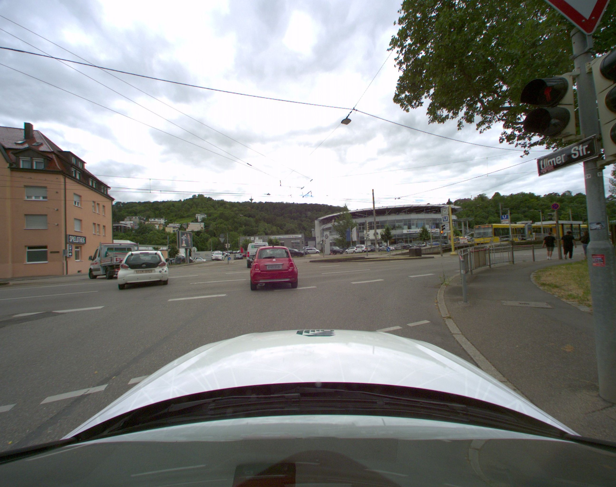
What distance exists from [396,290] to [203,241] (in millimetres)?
78027

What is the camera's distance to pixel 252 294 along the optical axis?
7145 millimetres

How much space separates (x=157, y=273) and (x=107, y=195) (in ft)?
140

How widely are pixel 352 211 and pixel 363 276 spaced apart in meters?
67.1

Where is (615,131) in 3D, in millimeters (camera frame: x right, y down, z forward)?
(2501, -902, 1904)

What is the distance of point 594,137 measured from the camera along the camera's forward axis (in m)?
2.05

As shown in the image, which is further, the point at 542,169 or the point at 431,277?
the point at 431,277

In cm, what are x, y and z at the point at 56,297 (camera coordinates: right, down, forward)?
(-860, 183, 775)

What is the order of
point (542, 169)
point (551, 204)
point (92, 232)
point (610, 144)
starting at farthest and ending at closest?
point (92, 232)
point (551, 204)
point (542, 169)
point (610, 144)

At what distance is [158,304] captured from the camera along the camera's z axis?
6.23 metres

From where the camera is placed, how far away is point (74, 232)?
94.3 feet

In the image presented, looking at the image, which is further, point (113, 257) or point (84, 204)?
point (84, 204)

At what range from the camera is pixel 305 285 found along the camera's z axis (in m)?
8.57

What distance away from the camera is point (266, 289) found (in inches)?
309

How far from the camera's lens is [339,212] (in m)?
70.2

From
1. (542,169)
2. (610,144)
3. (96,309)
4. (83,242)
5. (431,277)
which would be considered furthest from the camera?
(83,242)

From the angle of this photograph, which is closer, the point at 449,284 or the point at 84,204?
the point at 449,284

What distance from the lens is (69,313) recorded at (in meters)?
5.60

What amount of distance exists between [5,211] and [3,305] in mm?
29932

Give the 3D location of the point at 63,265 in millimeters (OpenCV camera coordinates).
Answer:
(-28451, 2701, 26382)

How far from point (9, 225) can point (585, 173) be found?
41595 mm

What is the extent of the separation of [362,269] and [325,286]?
527 cm

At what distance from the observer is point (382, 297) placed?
257 inches
